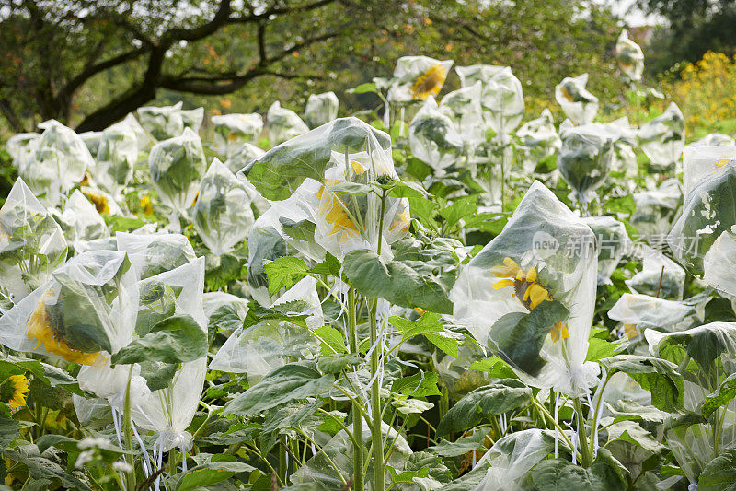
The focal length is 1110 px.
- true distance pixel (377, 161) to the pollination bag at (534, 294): 0.40 m
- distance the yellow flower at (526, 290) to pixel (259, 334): 0.69 m
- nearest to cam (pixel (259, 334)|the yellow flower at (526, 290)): the yellow flower at (526, 290)
